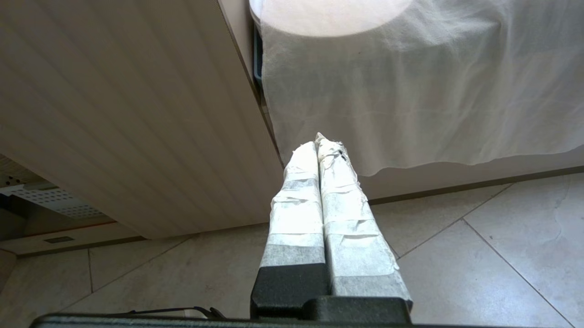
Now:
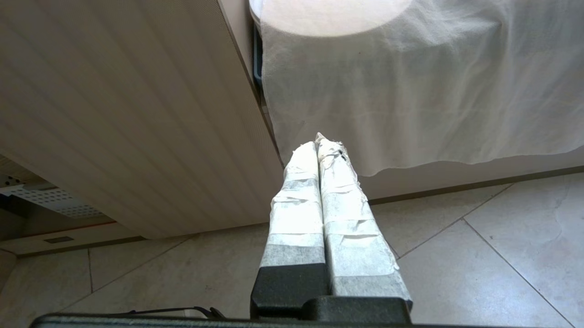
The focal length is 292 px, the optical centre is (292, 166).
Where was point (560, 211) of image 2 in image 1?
[559, 211]
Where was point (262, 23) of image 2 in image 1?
[262, 23]
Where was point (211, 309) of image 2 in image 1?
[211, 309]
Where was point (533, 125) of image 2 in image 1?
[533, 126]
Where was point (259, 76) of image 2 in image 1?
[259, 76]
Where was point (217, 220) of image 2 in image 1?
[217, 220]
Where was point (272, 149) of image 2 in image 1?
[272, 148]
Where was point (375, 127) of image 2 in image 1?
[375, 127]
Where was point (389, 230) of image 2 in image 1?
[389, 230]
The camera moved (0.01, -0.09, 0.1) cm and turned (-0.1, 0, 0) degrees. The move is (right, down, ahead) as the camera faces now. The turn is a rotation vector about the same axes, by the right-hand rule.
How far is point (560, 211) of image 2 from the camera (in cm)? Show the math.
Match in image 1: (559, 211)
Lens distortion: too large to triangulate
Depth by eye ~ 64.6 cm
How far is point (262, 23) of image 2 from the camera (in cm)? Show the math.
Match in image 1: (262, 23)
Lens distortion: small
With the camera's turn undone = (262, 23) rotated by (0.1, 0, 0) degrees = (262, 22)
Parallax in y = 22 - 23 = -1 px, too small to triangulate
Depth by eye ~ 39.7 cm
